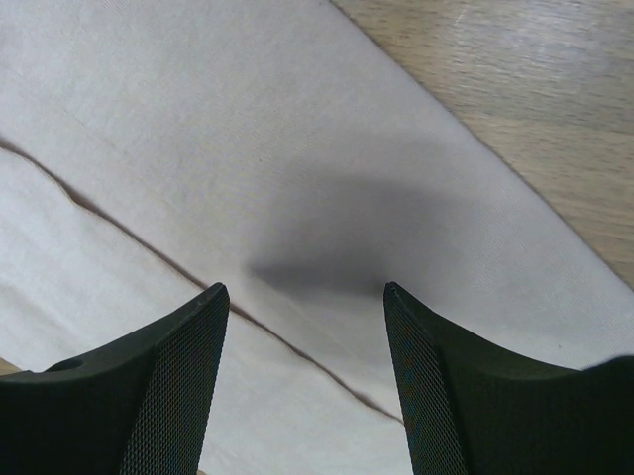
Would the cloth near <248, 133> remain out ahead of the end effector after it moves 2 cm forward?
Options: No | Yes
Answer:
Yes
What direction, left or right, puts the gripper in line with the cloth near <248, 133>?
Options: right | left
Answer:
left
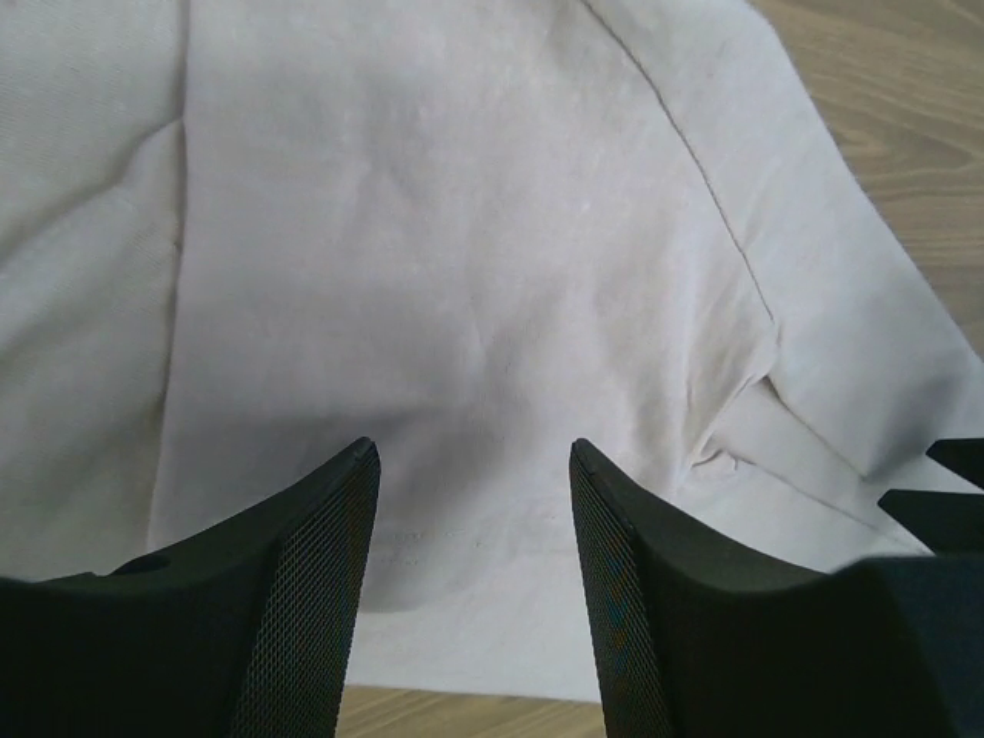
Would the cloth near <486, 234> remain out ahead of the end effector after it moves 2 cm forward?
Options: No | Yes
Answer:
Yes
